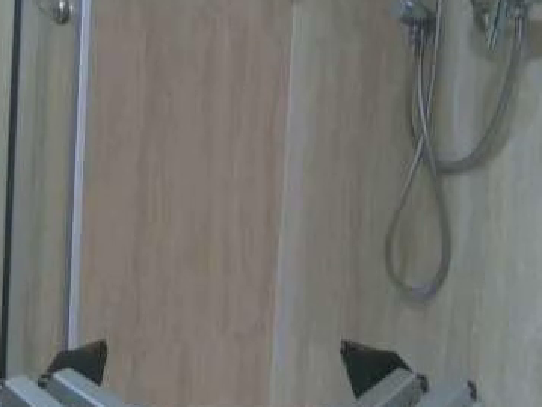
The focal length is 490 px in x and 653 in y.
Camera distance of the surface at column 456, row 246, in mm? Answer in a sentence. Along the camera's viewing axis, the surface at column 456, row 246 is 1037 millimetres out.
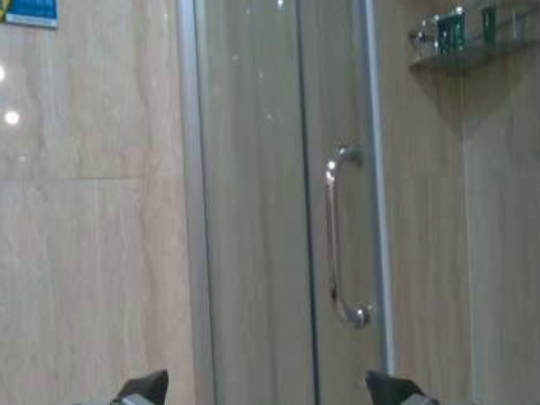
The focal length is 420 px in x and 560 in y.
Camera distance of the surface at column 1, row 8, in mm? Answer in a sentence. Along the camera's viewing axis, the surface at column 1, row 8 is 729 millimetres out.
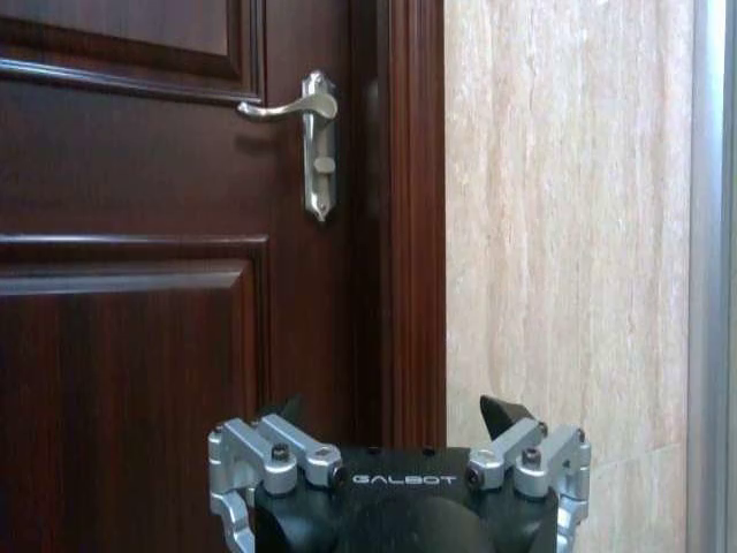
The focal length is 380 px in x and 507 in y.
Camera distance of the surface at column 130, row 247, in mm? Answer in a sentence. Along the camera's viewing axis, the surface at column 130, row 247 is 450 millimetres out.
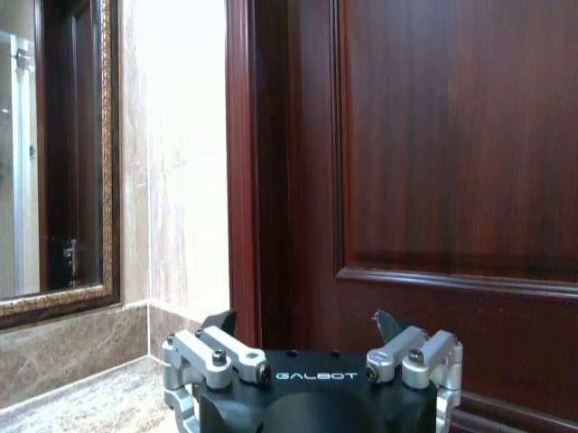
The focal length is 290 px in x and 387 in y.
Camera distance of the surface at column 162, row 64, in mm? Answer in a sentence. Along the camera's viewing axis, the surface at column 162, row 64 is 863 millimetres out.
